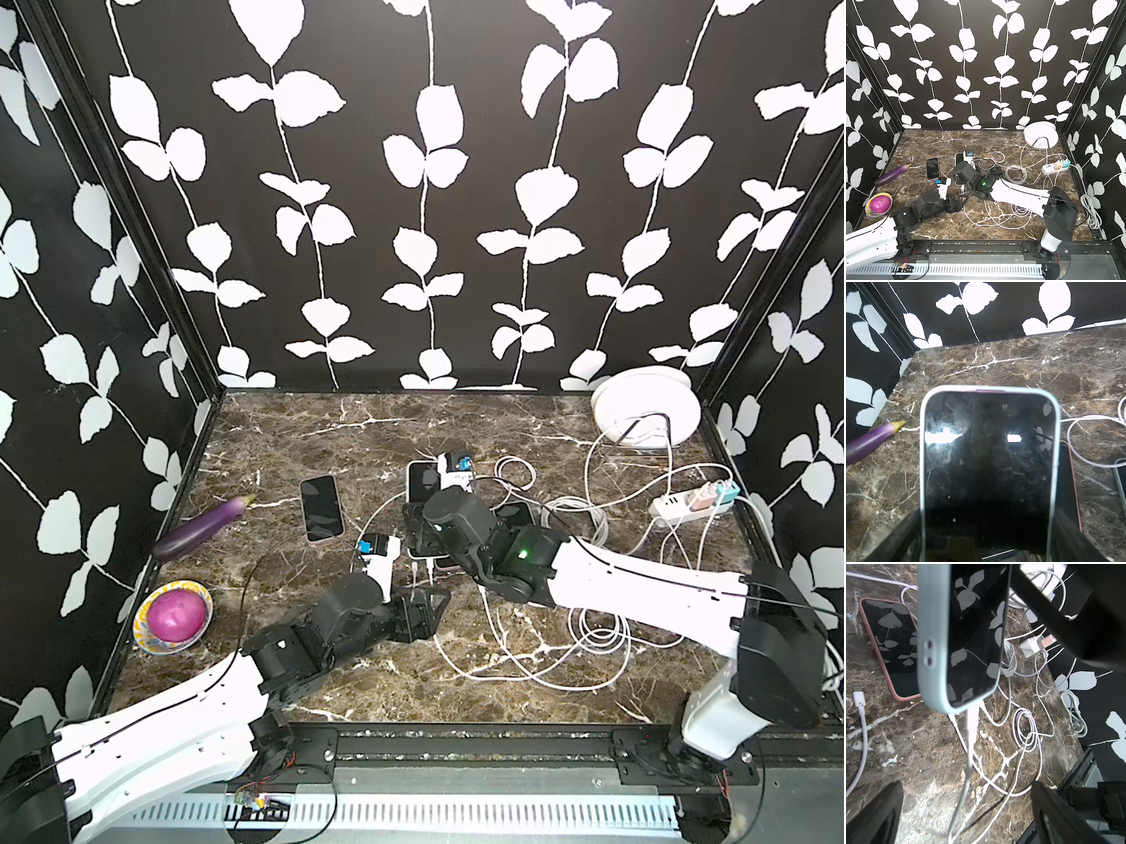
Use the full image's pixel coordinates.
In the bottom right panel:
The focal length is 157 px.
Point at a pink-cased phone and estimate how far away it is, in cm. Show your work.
Location: (891, 648)
Edges: (881, 599), (916, 697)
Size in the image = √((916 - 881)² + (697 - 599)²) = 104 px
True size ≈ 15.9 cm
Distance from the camera = focal length · true size / size in the image = 157 · 15.9 / 104 = 24.0 cm
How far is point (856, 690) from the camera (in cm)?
18.7
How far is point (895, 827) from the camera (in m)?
0.084
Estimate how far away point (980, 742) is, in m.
0.281
